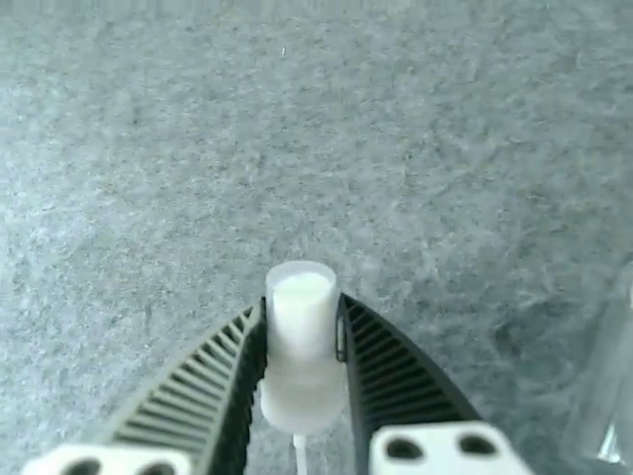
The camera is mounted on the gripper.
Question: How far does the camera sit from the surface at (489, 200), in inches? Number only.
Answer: 8.2

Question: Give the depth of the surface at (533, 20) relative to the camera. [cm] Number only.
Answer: 23.9

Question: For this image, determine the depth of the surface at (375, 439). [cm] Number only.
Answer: 7.1

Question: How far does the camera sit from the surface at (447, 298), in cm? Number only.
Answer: 19.7

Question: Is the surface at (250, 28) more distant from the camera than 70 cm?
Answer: No.

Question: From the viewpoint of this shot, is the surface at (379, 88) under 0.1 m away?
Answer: No.

